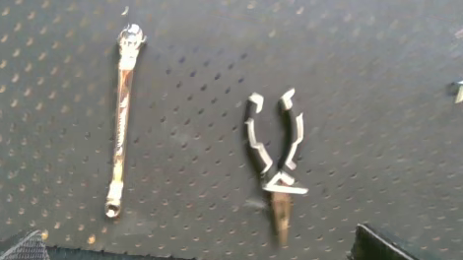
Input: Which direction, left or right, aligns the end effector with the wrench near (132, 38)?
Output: left
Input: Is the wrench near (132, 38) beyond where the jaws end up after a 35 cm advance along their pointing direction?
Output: no
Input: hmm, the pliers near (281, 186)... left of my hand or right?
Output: right
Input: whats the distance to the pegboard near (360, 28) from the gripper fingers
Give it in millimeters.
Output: 285 mm
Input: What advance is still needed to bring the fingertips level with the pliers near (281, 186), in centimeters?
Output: 19.1 cm
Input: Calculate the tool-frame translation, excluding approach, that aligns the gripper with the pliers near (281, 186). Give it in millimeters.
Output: right by 76 mm and down by 117 mm
